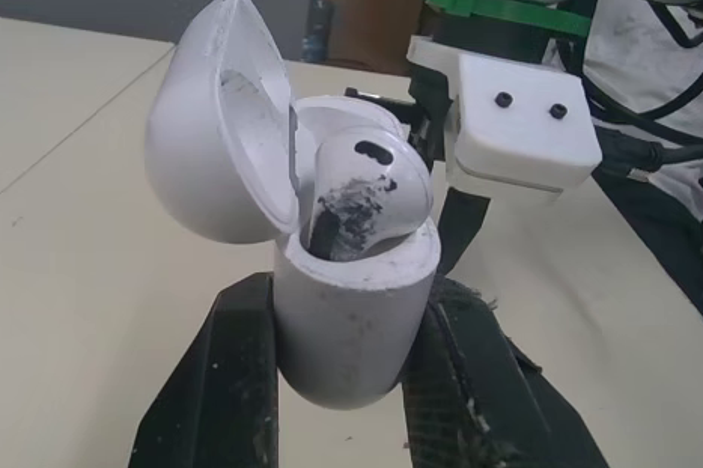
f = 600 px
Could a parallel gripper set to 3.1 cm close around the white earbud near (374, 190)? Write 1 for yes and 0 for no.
1

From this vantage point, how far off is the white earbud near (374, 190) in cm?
~6.7 cm

